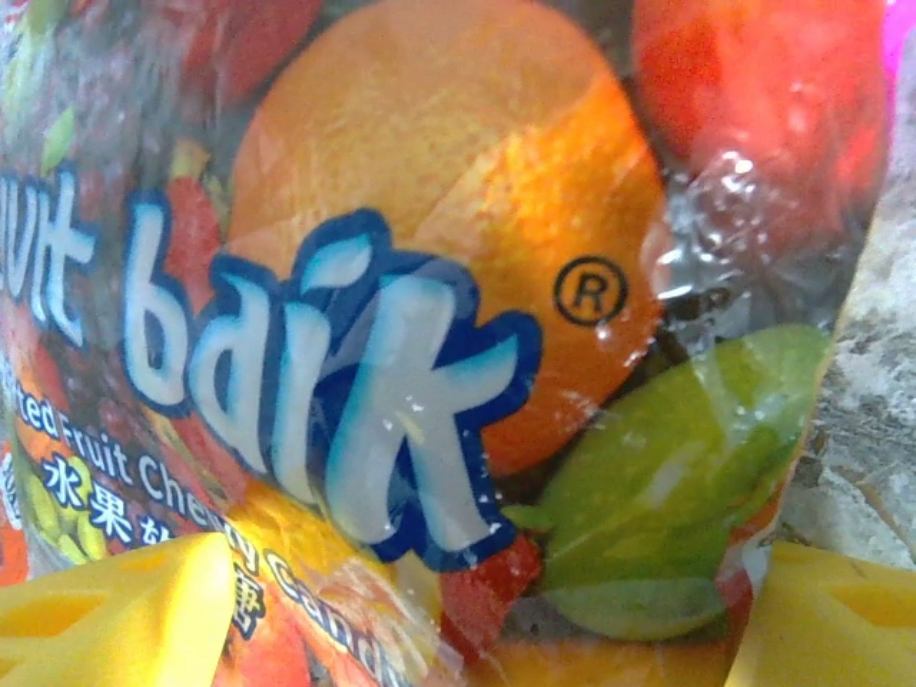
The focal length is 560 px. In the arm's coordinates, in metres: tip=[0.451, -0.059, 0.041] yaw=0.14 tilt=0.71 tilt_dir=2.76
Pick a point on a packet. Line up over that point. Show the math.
Packet: at (440, 301)
Spot straight below the gripper: (466, 555)
Offset right in the picture ≈ 0.017 m (measured parallel to the ground, though from here the point appears left of the landing spot)
Offset up in the picture ≈ 0.043 m
Picture right, in the arm's axes = (cos(yaw), sin(yaw)) = (cos(0.14), sin(0.14)) = (0.990, 0.140)
Picture up, in the arm's axes = (-sin(yaw), cos(yaw)) = (-0.140, 0.990)
Move = offset right · picture right + offset up · picture up = 0.017 · (0.990, 0.140) + 0.043 · (-0.140, 0.990) = (0.011, 0.045) m
New position = tip + move = (0.451, -0.059) + (0.011, 0.045) = (0.462, -0.014) m
Distance to move = √(0.011² + 0.045²) = 0.046 m
Lined up already (within 0.02 m)? 0.046 ≥ 0.02, so no
